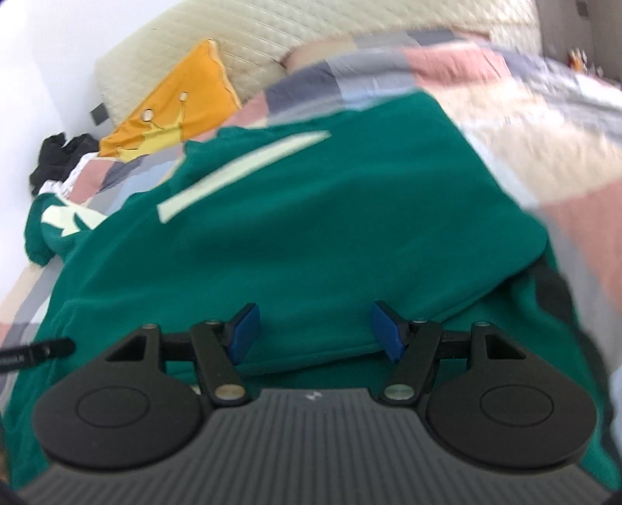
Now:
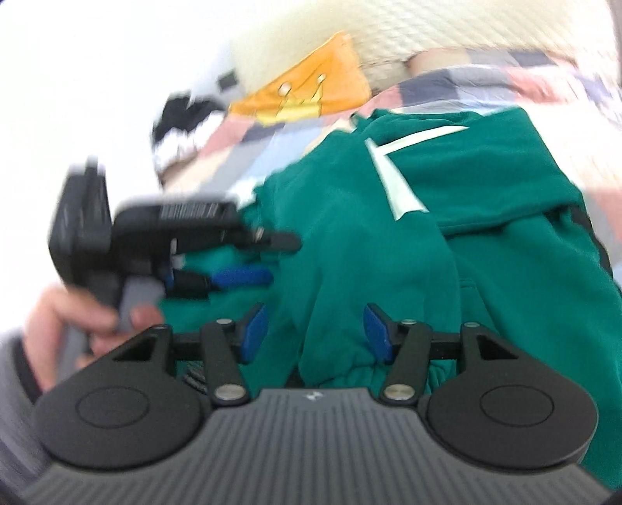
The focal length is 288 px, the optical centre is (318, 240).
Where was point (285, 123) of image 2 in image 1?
[144, 157]
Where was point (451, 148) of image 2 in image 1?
[303, 179]
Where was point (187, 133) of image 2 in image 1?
[62, 183]
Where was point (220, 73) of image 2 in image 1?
[93, 102]
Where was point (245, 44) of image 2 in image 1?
[111, 69]
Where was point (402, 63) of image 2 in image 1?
[278, 64]
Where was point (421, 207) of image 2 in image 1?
hidden
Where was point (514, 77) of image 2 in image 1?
[412, 58]
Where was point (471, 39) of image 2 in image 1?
[359, 24]
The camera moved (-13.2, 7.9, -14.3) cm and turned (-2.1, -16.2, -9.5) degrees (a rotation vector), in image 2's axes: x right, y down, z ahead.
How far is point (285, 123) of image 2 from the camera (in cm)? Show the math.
In image 1: (144, 157)
Lens distortion: too large to triangulate
Depth: about 93.2 cm
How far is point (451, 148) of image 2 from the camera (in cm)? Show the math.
In image 1: (303, 179)
Lens distortion: too large to triangulate
Depth: about 37.6 cm
